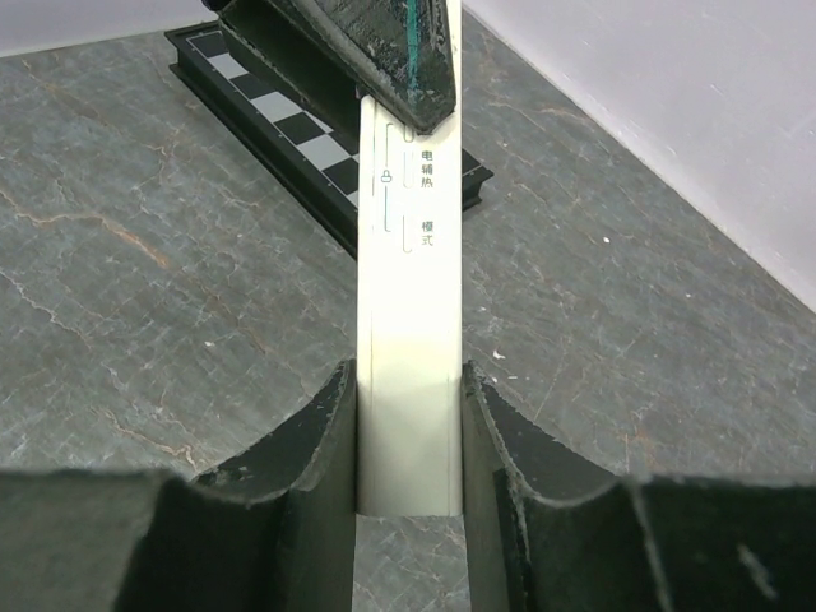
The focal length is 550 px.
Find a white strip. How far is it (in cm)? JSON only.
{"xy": [411, 200], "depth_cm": 13.1}
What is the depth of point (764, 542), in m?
0.032
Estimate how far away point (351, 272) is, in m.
0.473
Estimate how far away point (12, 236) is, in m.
0.417
